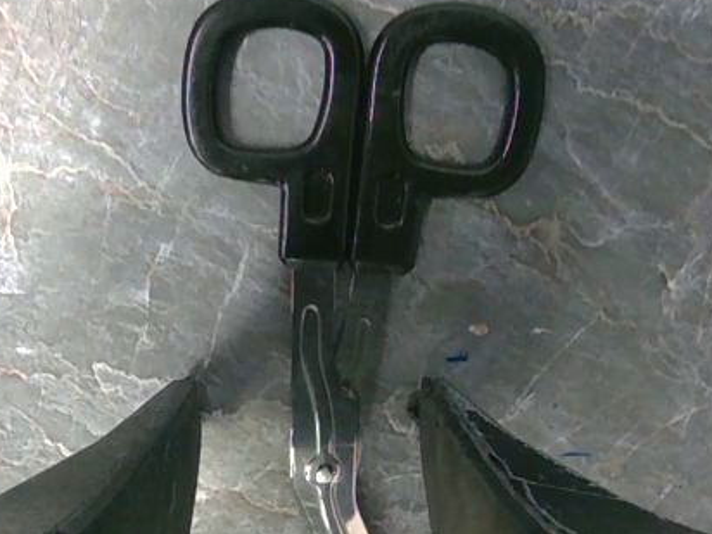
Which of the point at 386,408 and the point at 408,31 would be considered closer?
the point at 408,31

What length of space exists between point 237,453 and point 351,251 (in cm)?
5.1

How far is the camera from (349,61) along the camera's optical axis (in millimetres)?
128

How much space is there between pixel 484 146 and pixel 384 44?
0.026 m

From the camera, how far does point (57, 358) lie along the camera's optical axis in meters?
0.147

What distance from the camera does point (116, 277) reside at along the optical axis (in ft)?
0.469

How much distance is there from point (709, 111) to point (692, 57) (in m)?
0.010

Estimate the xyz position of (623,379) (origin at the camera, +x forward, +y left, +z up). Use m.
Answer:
(0.153, -0.054, -0.023)

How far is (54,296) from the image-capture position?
0.471 feet

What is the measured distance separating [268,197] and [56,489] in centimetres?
6.9

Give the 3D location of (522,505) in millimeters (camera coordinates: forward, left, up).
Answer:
(83, -19, -27)

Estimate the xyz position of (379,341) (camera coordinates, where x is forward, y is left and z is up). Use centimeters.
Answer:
(14.9, -0.4, -1.5)

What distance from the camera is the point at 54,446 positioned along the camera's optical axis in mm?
153

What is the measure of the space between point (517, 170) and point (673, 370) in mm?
54

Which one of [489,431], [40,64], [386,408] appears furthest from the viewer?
[386,408]

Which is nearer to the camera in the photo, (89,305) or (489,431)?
(489,431)

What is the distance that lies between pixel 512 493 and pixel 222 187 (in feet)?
0.259

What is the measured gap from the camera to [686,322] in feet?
0.492

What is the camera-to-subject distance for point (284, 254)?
0.459 ft

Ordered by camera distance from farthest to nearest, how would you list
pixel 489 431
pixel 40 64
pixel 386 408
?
pixel 386 408, pixel 40 64, pixel 489 431

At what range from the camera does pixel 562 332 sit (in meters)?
0.150

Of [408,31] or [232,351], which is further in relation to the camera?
[232,351]

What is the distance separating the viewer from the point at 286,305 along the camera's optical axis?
146mm
